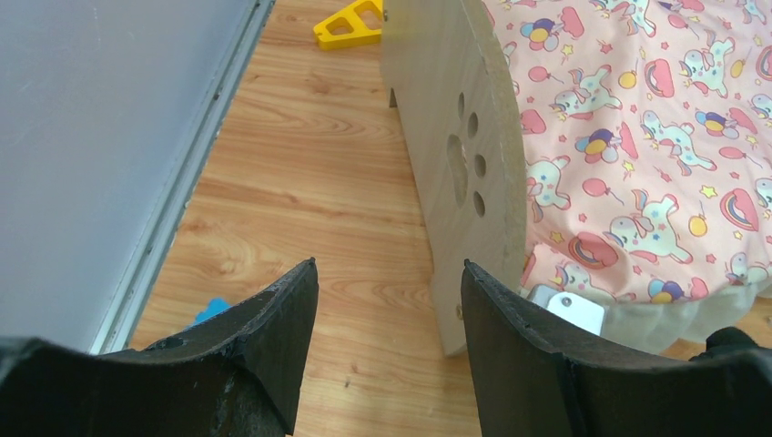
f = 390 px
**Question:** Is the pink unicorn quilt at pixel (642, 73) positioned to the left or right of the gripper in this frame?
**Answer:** Right for the pink unicorn quilt at pixel (642, 73).

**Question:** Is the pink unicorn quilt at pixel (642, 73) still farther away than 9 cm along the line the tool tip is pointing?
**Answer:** Yes

